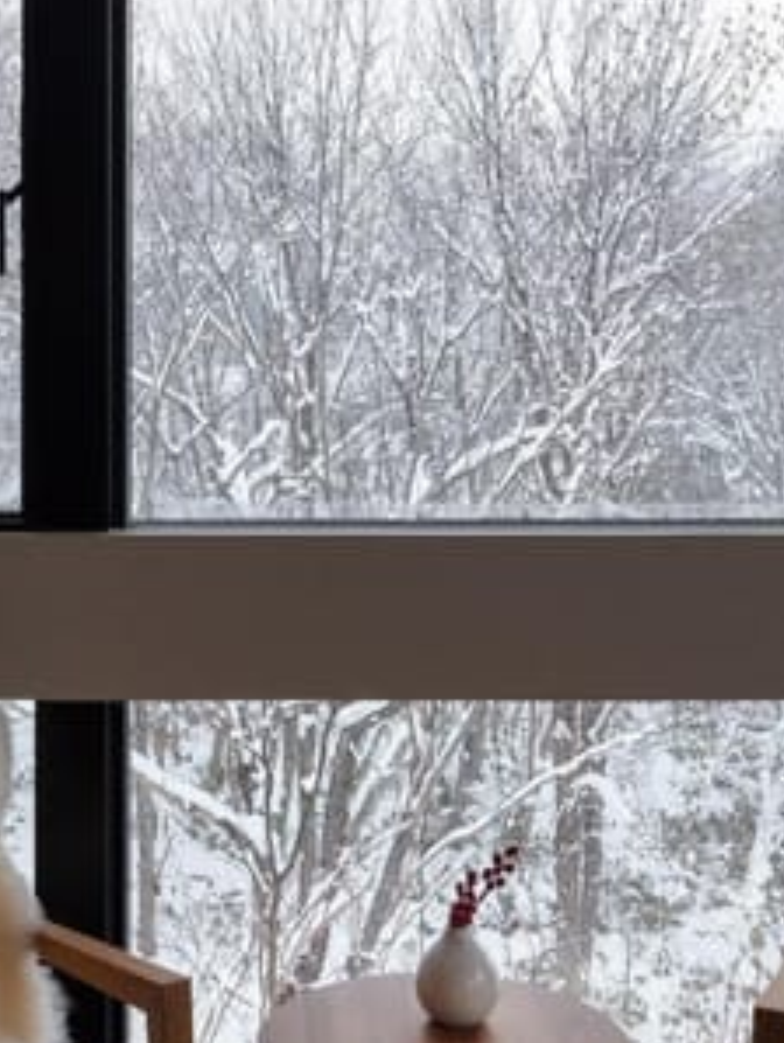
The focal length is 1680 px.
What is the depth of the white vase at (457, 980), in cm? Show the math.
Opposite edges: (456, 927), (456, 1033)
Actual span ≈ 14.2 cm
Span in the image = 1033 - 927 = 106 px
Distance = focal length * actual span / span in the image = 1680 * 14.2 / 106 = 225.1 cm
